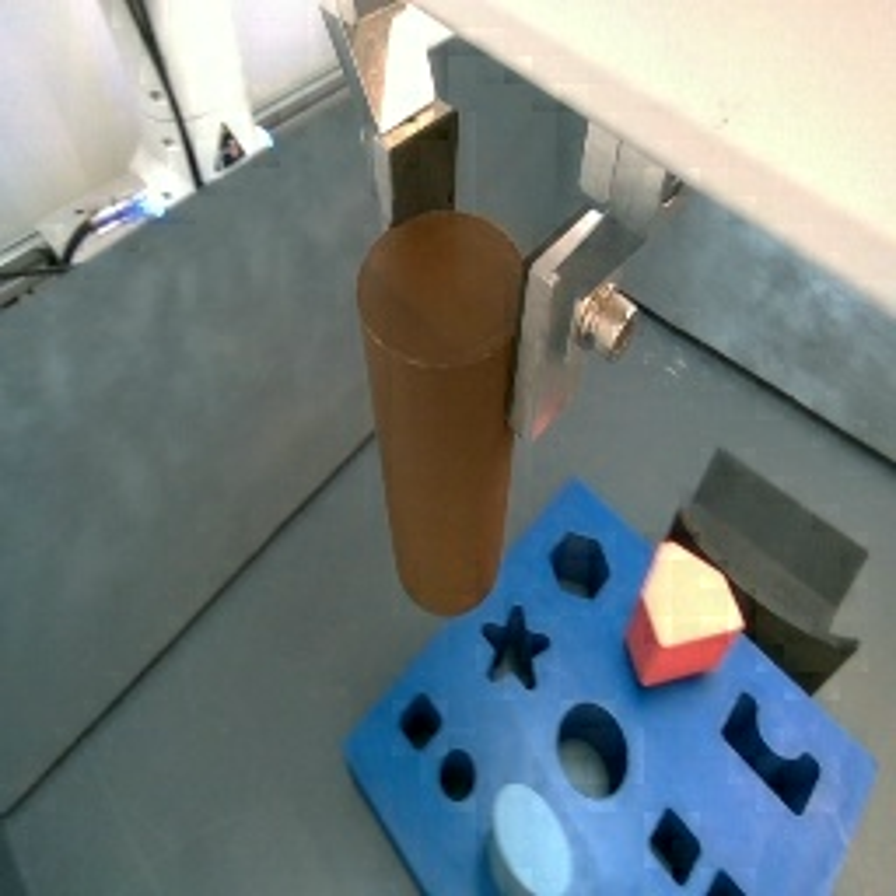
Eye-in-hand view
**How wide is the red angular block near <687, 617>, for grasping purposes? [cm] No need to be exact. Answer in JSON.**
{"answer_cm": 5}

